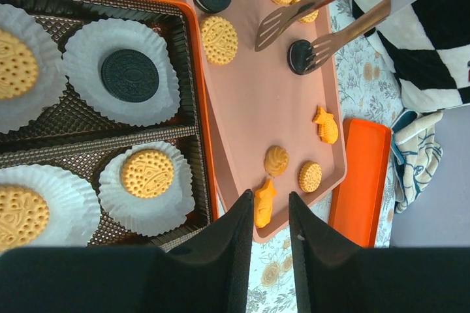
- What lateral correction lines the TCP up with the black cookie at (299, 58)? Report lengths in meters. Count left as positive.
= -0.03
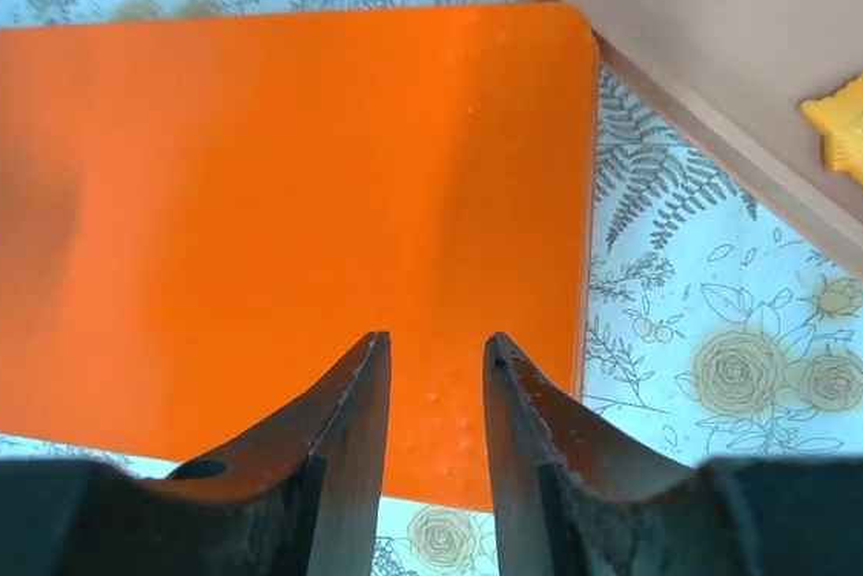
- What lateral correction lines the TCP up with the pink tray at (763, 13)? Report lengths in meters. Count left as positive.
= -0.14
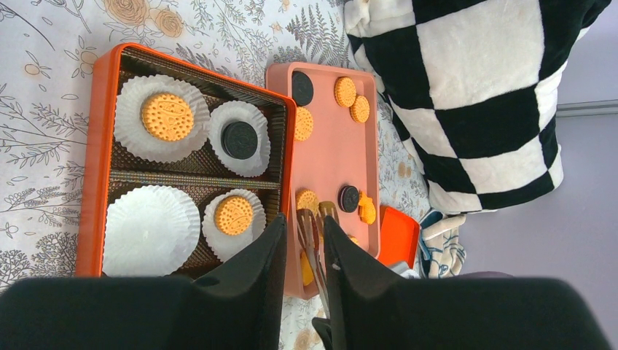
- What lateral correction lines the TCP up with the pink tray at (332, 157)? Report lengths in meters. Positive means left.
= -0.04
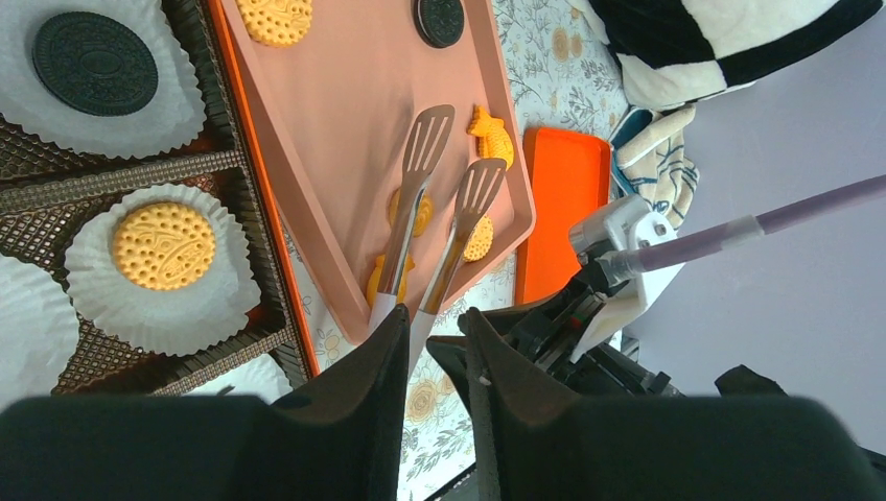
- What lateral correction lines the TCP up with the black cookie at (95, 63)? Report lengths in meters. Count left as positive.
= 0.16
